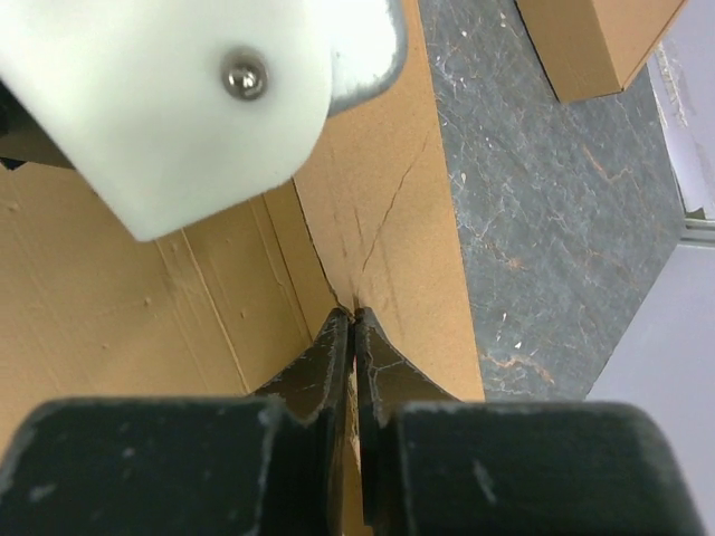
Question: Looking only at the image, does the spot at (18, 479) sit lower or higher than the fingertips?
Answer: The spot at (18, 479) is lower in the image.

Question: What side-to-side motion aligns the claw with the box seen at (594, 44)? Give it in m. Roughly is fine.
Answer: From here, 0.22 metres right.

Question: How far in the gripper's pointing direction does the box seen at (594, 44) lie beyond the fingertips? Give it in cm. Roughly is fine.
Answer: Estimated 32 centimetres.

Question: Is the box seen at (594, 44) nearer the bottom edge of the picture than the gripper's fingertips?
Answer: Nope.

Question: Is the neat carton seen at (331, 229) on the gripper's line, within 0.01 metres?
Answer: Nope.

